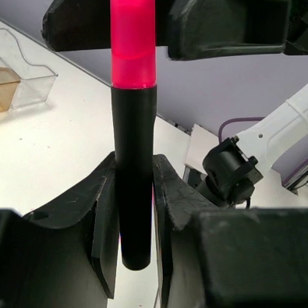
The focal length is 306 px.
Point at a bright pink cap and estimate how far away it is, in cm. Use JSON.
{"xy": [132, 39], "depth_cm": 10.2}
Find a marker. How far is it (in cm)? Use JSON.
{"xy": [134, 129], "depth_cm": 11.3}
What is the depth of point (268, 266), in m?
0.03
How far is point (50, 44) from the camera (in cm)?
11.1
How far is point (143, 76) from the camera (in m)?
0.11
